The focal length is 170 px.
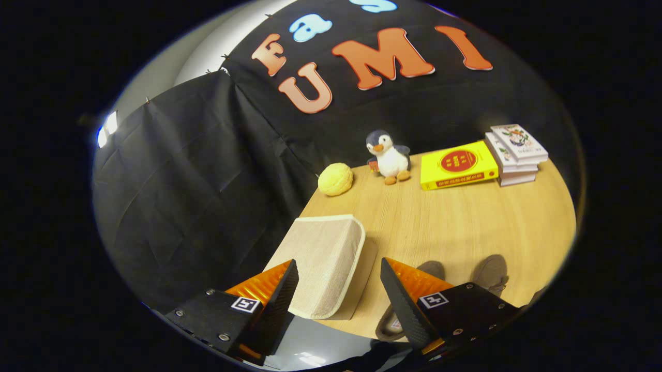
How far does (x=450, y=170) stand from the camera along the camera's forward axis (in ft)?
1.475

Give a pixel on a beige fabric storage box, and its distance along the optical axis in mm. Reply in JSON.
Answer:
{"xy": [323, 263], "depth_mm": 291}

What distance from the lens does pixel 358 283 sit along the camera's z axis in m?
0.358

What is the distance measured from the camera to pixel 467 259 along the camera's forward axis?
0.276m

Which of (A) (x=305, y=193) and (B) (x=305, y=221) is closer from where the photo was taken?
(B) (x=305, y=221)

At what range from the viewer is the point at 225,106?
791 millimetres

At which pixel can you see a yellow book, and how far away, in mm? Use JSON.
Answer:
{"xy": [457, 165], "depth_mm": 440}

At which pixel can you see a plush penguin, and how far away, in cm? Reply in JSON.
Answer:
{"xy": [389, 156], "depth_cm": 59.9}

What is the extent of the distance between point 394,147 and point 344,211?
0.343 m

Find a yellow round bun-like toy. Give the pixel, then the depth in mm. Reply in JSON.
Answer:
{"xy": [335, 179], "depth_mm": 713}

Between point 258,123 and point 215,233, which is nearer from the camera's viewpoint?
point 215,233

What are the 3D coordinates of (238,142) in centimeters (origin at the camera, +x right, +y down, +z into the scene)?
(-60.3, -35.2, 86.9)

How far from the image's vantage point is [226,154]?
32.35 inches

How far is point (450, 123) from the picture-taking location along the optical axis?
56.0 cm

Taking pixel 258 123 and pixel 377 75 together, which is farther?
pixel 258 123

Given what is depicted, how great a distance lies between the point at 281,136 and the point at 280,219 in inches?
25.42

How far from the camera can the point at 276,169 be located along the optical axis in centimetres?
106.4

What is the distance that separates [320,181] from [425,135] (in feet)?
1.805

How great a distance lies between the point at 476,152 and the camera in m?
0.415

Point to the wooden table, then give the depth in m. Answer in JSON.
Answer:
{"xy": [465, 222], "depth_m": 0.348}

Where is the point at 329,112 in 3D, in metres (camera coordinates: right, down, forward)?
(-0.039, -0.498, 0.817)

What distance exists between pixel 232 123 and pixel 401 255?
1164 mm
